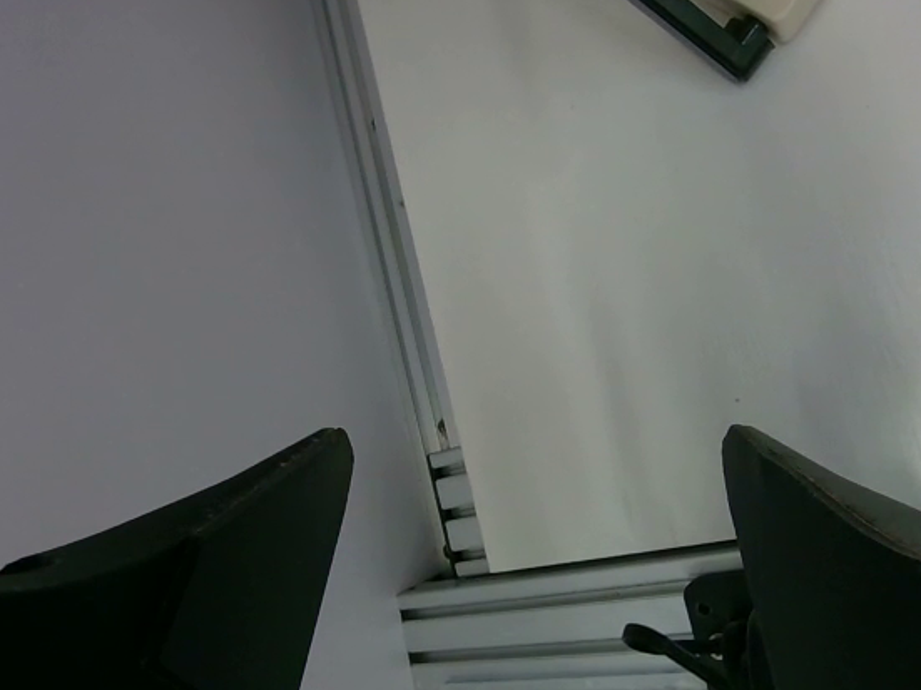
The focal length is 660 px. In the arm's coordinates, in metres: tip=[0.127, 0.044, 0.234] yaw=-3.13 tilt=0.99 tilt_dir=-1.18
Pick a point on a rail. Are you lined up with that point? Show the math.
Rail: at (572, 600)
Going straight down, the gripper lands at: (748, 402)
Offset right in the picture ~ -0.105 m
Offset up in the picture ~ -0.123 m
Picture right, in the arm's axes = (cos(yaw), sin(yaw)) = (cos(-3.13), sin(-3.13)) = (-1.000, -0.012)
Picture up, in the arm's axes = (-sin(yaw), cos(yaw)) = (0.012, -1.000)
Move = offset right * picture right + offset up * picture up = -0.105 * (-1.000, -0.012) + (-0.123) * (0.012, -1.000) = (0.104, 0.124) m
Goal = tip + move = (0.127, 0.044) + (0.104, 0.124) = (0.231, 0.168) m
Distance to move = sqrt(0.104**2 + 0.124**2) = 0.162 m
Lined up (within 0.02 m)? 0.162 >= 0.02, so no
